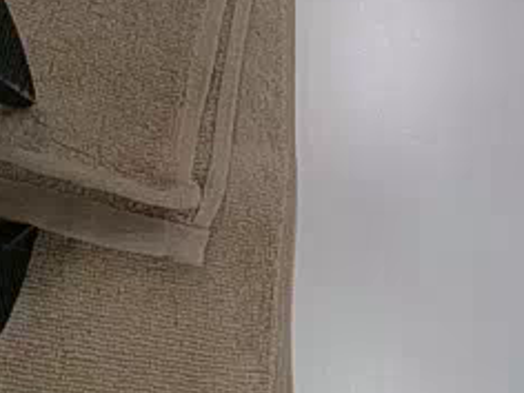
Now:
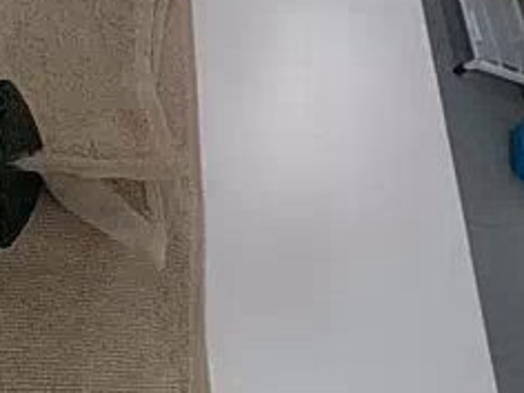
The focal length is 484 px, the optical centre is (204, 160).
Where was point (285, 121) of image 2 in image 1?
[411, 59]
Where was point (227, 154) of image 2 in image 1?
[347, 95]
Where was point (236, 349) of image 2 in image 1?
[357, 311]
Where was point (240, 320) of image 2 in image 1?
[362, 280]
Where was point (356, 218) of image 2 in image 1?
[490, 173]
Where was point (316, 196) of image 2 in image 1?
[445, 146]
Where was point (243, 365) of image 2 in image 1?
[364, 328]
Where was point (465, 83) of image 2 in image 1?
out of view
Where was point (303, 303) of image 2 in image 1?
[430, 264]
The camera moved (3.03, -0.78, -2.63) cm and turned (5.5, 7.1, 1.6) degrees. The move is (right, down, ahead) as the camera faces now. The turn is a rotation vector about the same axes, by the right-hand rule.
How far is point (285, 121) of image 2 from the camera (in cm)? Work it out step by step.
Match in image 1: (411, 59)
Lens distortion: small
Corrected for the turn = (411, 59) rotated by (-5.5, -7.1, -1.6) degrees = (339, 105)
Disparity in x = 339 - 285 = 54 px
Pixels from centre = 339 - 204 = 135 px
Depth = (focal length * move right - pixels from centre * move ahead) / disparity = (484 * 3.03 - 135 * (-2.63)) / 54 = (1466.52 - (-355.05)) / 54 = 1821.57 / 54 = 33.7 cm
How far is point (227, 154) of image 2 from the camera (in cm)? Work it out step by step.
Match in image 1: (347, 95)
Lens distortion: small
Corrected for the turn = (347, 95) rotated by (-5.5, -7.1, -1.6) degrees = (282, 140)
Disparity in x = 282 - 227 = 55 px
Pixels from centre = 282 - 204 = 78 px
Depth = (focal length * move right - pixels from centre * move ahead) / disparity = (484 * 3.03 - 78 * (-2.63)) / 55 = (1466.52 - (-205.14)) / 55 = 1671.66 / 55 = 30.4 cm
